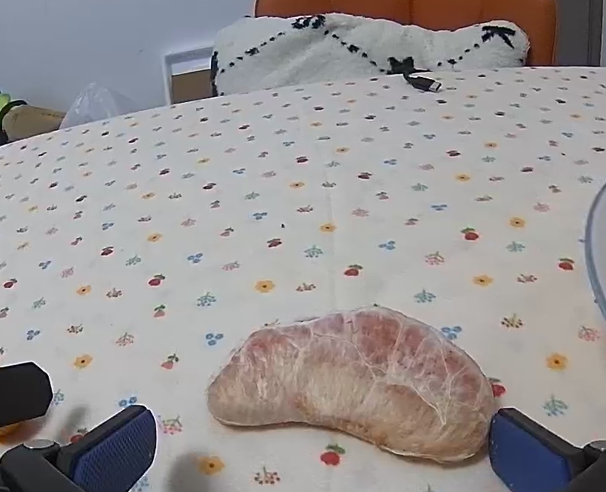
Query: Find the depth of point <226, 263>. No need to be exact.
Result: 25 centimetres
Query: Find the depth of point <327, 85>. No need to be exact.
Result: 44 centimetres
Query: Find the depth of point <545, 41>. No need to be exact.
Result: 68 centimetres
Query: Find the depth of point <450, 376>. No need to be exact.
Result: 15 centimetres
